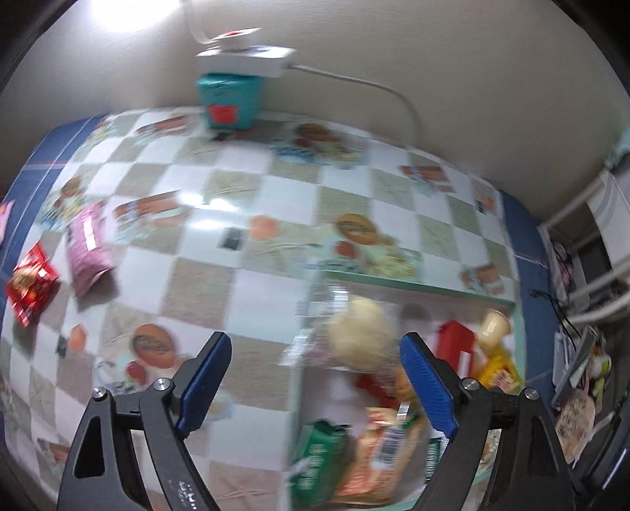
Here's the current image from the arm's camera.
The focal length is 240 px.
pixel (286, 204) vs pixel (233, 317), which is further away pixel (286, 204)
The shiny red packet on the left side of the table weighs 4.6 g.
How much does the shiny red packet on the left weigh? 4.6 g
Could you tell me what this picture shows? Two black gripper fingers with blue pads reach over a table with a checked cloth, where a green-rimmed tray holds packaged snacks and other items, with two shiny packets lying to the left and a white power strip at the back.
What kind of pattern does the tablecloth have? It has a checked pattern of pale and grey-beige squares with printed pictures of food.
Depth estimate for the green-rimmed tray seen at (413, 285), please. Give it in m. 0.215 metres
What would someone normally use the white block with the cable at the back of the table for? It looks like a power strip, which is used to plug in electrical devices.
